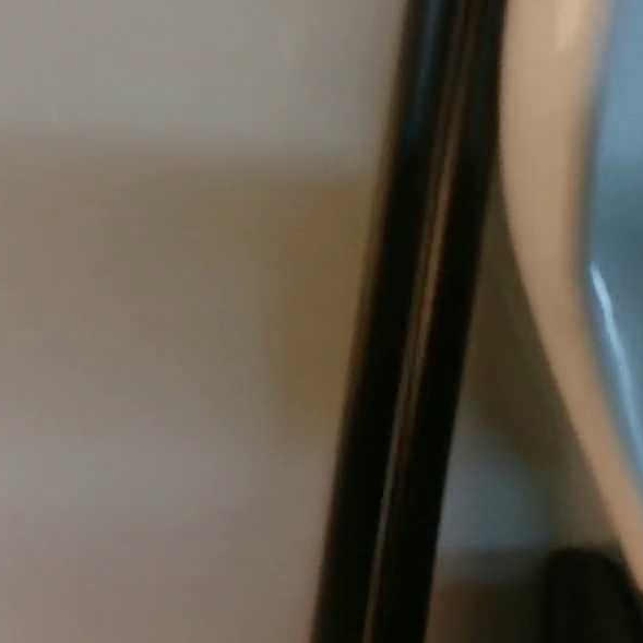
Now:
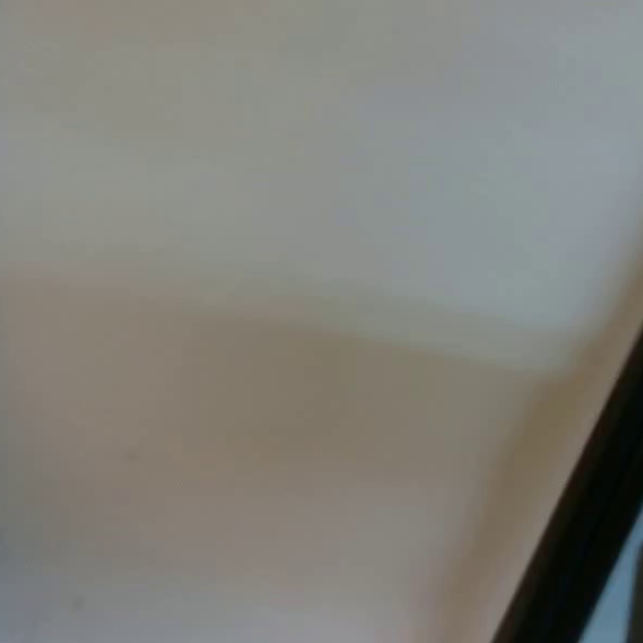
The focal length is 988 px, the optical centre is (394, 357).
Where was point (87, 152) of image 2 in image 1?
out of view
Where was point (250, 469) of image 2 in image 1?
out of view
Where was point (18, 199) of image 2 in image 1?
out of view
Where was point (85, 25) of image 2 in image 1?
out of view
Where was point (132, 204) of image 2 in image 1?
out of view
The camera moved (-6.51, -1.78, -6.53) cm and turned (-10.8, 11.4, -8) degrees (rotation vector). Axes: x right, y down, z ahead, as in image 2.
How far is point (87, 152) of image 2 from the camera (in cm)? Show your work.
Match in image 1: out of view, so can't triangulate
Depth by eye ≈ 15.0 cm
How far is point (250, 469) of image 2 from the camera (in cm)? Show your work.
Match in image 1: out of view, so can't triangulate
Depth by eye ≈ 17.9 cm
